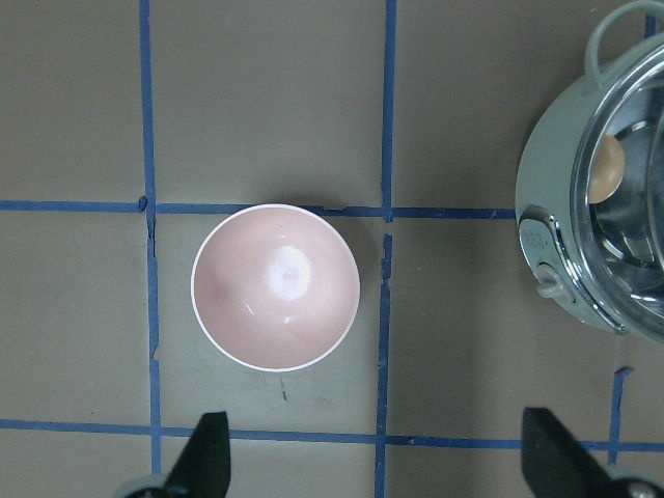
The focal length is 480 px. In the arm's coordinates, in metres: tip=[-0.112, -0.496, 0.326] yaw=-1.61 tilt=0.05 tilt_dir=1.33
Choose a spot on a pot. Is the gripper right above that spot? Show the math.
Pot: at (591, 248)
Where the gripper would land: (362, 276)
Gap right in the image ~ 0.168 m
Gap up in the image ~ 0.040 m
Image right, in the arm's axes = (cos(yaw), sin(yaw)) = (cos(-1.61), sin(-1.61)) = (-0.039, -0.999)
Image up, in the arm's axes = (-sin(yaw), cos(yaw)) = (0.999, -0.039)
Move = gap right * image right + gap up * image up = 0.168 * (-0.039, -0.999) + 0.040 * (0.999, -0.039) = (0.033, -0.169) m
Goal = tip + move = (-0.112, -0.496) + (0.033, -0.169) = (-0.079, -0.665) m
Length of the move = sqrt(0.033**2 + (-0.169)**2) = 0.172 m
Lined up (within 0.02 m)? 0.172 >= 0.02, so no
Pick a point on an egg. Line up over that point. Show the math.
Egg: at (607, 171)
Where the gripper would land: (362, 276)
Gap right in the image ~ 0.198 m
Gap up in the image ~ 0.098 m
Image right, in the arm's axes = (cos(yaw), sin(yaw)) = (cos(-1.61), sin(-1.61)) = (-0.039, -0.999)
Image up, in the arm's axes = (-sin(yaw), cos(yaw)) = (0.999, -0.039)
Move = gap right * image right + gap up * image up = 0.198 * (-0.039, -0.999) + 0.098 * (0.999, -0.039) = (0.090, -0.202) m
Goal = tip + move = (-0.112, -0.496) + (0.090, -0.202) = (-0.022, -0.698) m
Length of the move = sqrt(0.090**2 + (-0.202)**2) = 0.221 m
Lined up before the move (within 0.02 m)? 0.221 >= 0.02, so no
